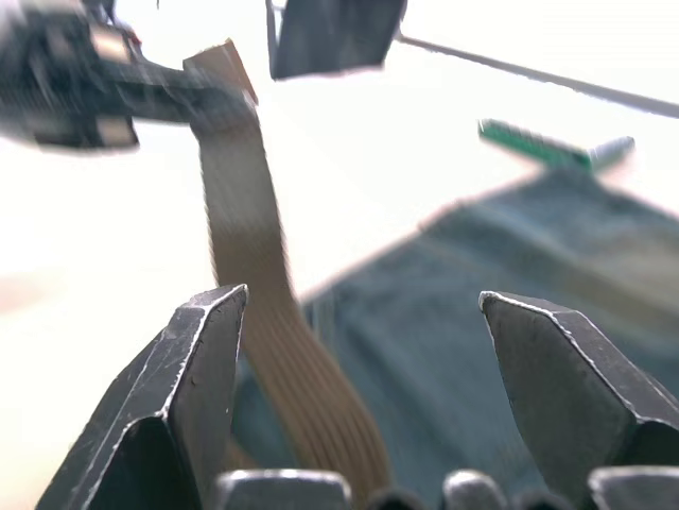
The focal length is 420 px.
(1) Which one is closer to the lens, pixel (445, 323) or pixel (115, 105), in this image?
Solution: pixel (115, 105)
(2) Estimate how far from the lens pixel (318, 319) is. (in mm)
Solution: 280 mm
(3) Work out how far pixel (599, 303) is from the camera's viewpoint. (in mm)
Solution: 302 mm
